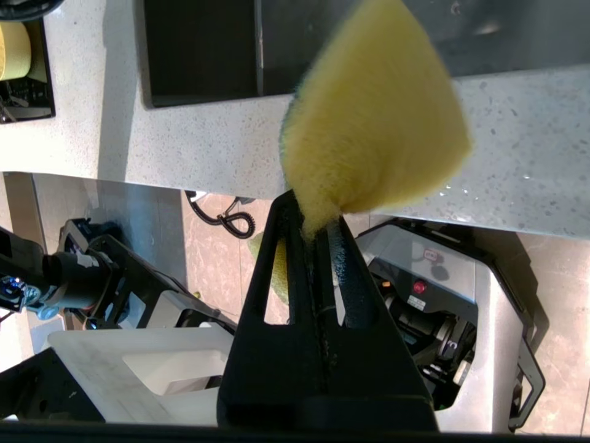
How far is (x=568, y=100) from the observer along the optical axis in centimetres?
23.9

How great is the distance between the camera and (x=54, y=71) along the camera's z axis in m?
0.67

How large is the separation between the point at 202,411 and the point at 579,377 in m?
1.11

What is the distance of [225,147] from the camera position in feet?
1.39

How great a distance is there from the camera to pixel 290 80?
608mm

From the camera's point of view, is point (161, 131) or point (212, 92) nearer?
point (161, 131)

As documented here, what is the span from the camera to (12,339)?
1.24m

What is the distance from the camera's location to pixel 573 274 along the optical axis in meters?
1.02

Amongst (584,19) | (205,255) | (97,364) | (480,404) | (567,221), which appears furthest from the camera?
(205,255)

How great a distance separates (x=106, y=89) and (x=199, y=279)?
1538 mm

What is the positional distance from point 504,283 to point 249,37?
0.73m

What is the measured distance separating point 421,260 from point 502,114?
2.478ft

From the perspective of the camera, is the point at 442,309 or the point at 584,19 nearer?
the point at 584,19

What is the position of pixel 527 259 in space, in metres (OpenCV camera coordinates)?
(0.607, 0.100, 1.077)

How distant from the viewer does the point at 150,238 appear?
7.308 ft

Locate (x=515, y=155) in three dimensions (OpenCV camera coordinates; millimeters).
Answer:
(139, -42, 260)

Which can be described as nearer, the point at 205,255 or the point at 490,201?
the point at 490,201

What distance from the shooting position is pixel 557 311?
105.3 centimetres

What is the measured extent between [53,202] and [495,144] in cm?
348.6

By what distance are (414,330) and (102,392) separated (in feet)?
2.95

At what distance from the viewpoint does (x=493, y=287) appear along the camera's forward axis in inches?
34.83

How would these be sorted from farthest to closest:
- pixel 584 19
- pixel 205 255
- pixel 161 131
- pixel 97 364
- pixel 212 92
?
pixel 205 255 > pixel 212 92 > pixel 161 131 > pixel 584 19 > pixel 97 364

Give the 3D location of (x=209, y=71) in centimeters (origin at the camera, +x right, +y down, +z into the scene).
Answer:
(-12.7, -22.3, 58.1)
